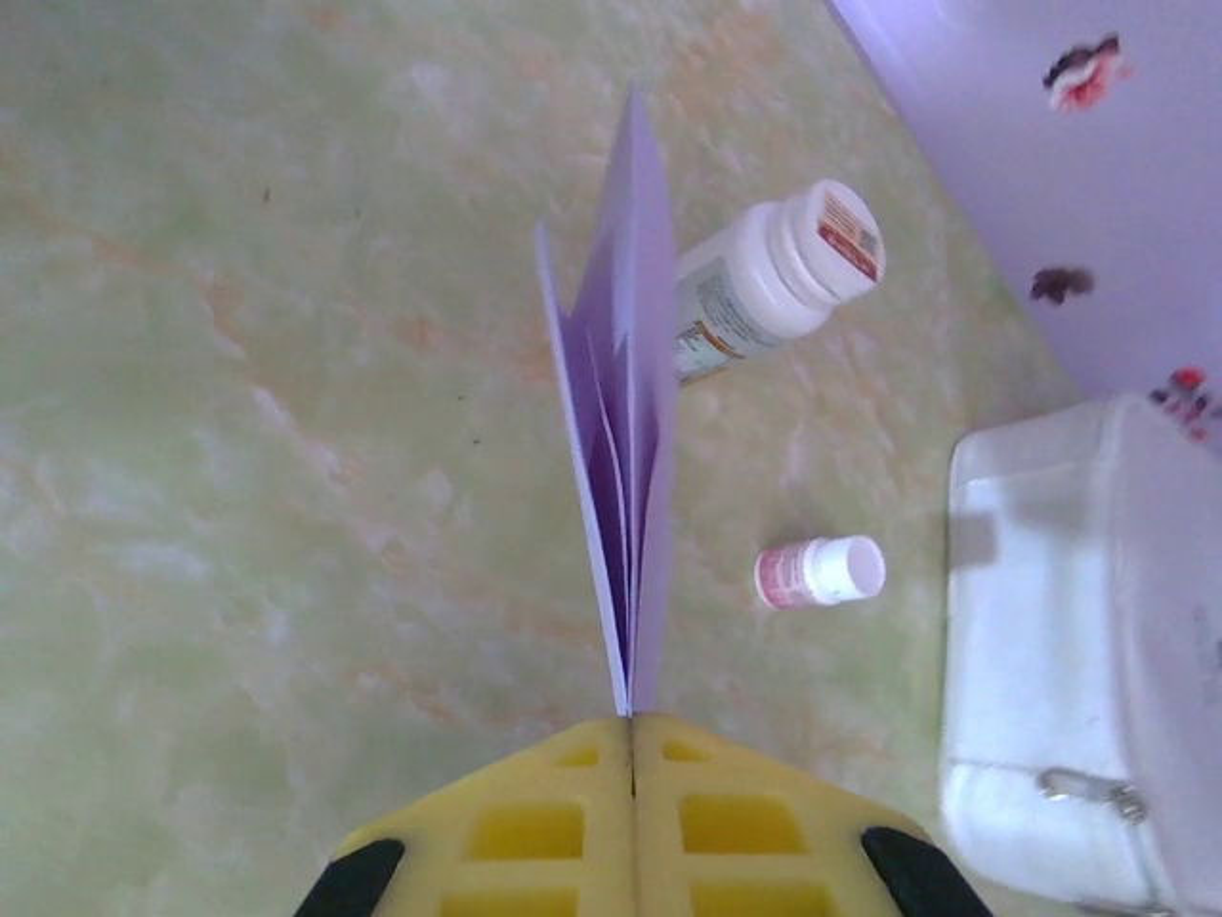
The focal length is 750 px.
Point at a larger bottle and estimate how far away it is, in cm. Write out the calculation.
Pixel: (774, 277)
Edge pixels: (741, 213), (795, 339)
Span in the image = √((795 − 741)² + (339 − 213)²) = 137 px
Physical span ≈ 4.8 cm
Depth = focal length × physical span ÷ span in the image = 750 × 4.8 ÷ 137 = 26.3 cm
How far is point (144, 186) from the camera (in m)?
0.23
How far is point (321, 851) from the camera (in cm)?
21.5
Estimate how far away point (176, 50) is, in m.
0.24
